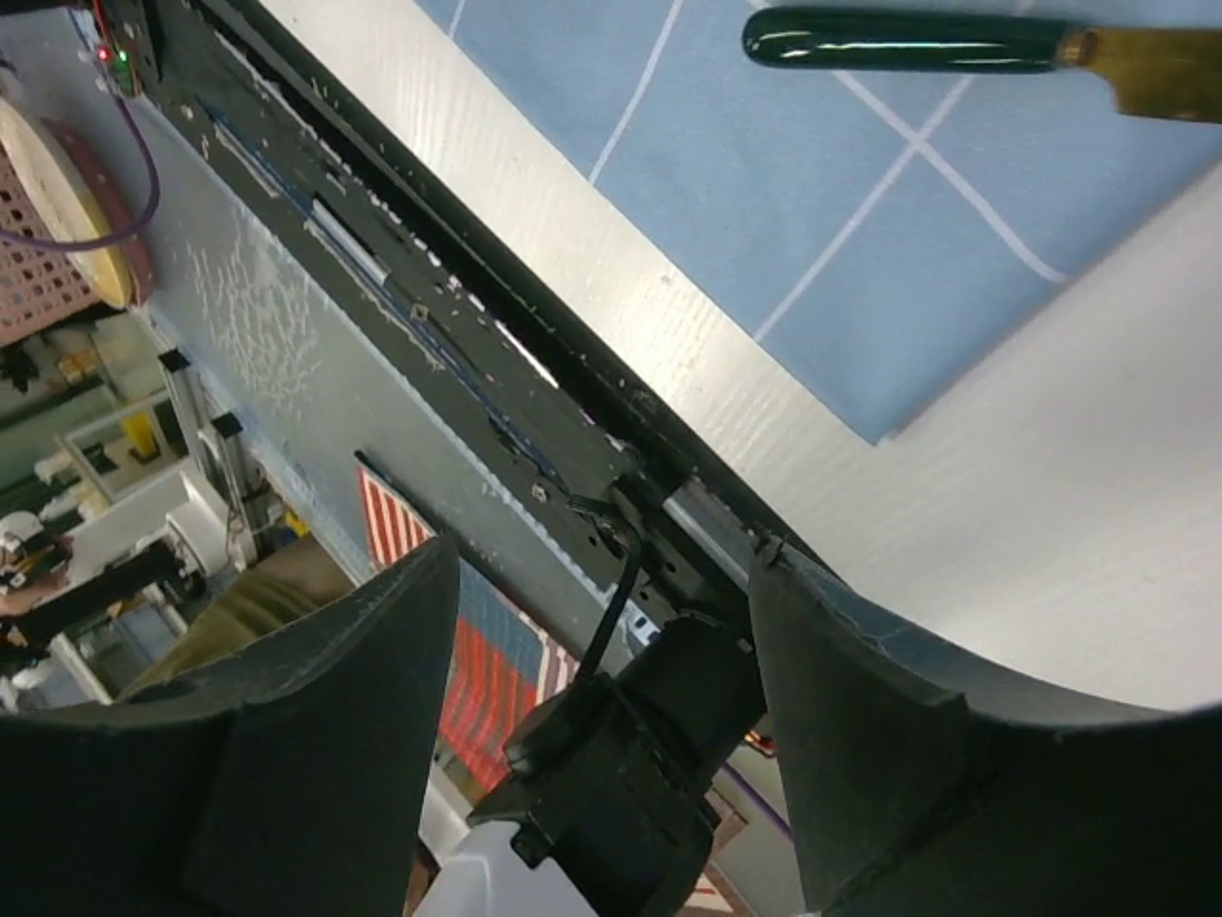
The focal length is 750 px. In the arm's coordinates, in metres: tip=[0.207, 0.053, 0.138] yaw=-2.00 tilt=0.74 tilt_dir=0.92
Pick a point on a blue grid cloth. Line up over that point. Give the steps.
Blue grid cloth: pixel (881, 220)
Spot straight below the gripper: (884, 307)
Error right in the image ≈ -0.007 m
Error up in the image ≈ 0.023 m
Image right, in the arm's axes = (cos(yaw), sin(yaw)) = (cos(-2.00), sin(-2.00)) = (-0.416, -0.909)
Image up, in the arm's axes = (-sin(yaw), cos(yaw)) = (0.909, -0.416)
Move = error right * image right + error up * image up = -0.007 * (-0.416, -0.909) + 0.023 * (0.909, -0.416) = (0.024, -0.003) m
Target = tip + move = (0.207, 0.053) + (0.024, -0.003) = (0.231, 0.050) m
Length of the move = sqrt(0.024^2 + (-0.003)^2) = 0.024 m
Lined up before the move (within 0.02 m)? 0.024 >= 0.02, so no
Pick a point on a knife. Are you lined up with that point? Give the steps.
Knife: pixel (1165, 71)
Spot straight below the gripper: (884, 307)
Error right in the image ≈ 0.043 m
Error up in the image ≈ 0.071 m
Image right, in the arm's axes = (cos(yaw), sin(yaw)) = (cos(-2.00), sin(-2.00)) = (-0.416, -0.909)
Image up, in the arm's axes = (-sin(yaw), cos(yaw)) = (0.909, -0.416)
Move = error right * image right + error up * image up = 0.043 * (-0.416, -0.909) + 0.071 * (0.909, -0.416) = (0.047, -0.069) m
Target = tip + move = (0.207, 0.053) + (0.047, -0.069) = (0.254, -0.016) m
Length of the move = sqrt(0.047^2 + (-0.069)^2) = 0.083 m
Lined up (within 0.02 m)? 0.083 >= 0.02, so no
